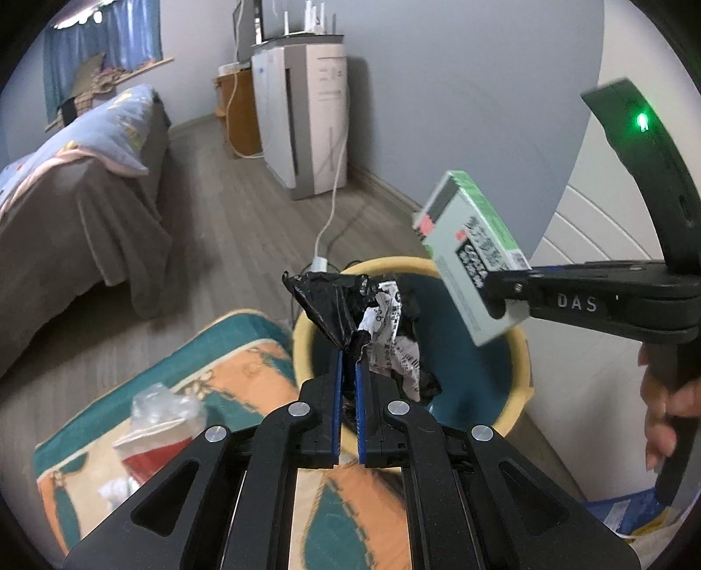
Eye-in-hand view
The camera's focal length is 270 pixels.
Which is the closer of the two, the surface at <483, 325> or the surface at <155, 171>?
The surface at <483, 325>.
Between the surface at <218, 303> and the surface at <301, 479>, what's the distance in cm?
54.2cm.
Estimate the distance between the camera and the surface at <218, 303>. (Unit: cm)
63.3cm.
